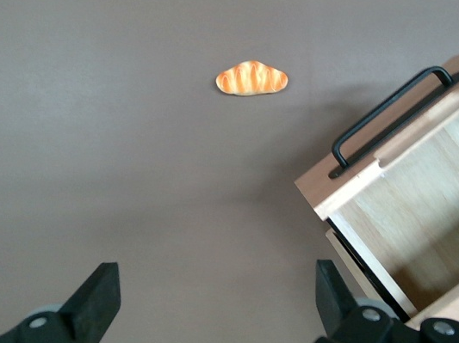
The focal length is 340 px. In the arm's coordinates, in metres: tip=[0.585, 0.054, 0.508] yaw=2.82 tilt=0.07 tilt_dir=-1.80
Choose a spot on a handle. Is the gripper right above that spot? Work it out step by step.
Handle: at (449, 81)
Going straight down, the gripper lands at: (234, 145)
Error right in the picture ≈ 0.258 m
Error up in the picture ≈ 0.100 m
Picture right, in the arm's axes = (cos(yaw), sin(yaw)) = (cos(2.82), sin(2.82)) = (-0.949, 0.316)
Picture up, in the arm's axes = (-sin(yaw), cos(yaw)) = (-0.316, -0.949)
Move = error right * picture right + error up * picture up = 0.258 * (-0.949, 0.316) + 0.100 * (-0.316, -0.949) = (-0.276, -0.013) m
Goal = tip + move = (0.585, 0.054) + (-0.276, -0.013) = (0.309, 0.041) m
Length of the move = sqrt((-0.276)^2 + (-0.013)^2) = 0.276 m
Lined up (within 0.02 m)? 0.276 >= 0.02, so no
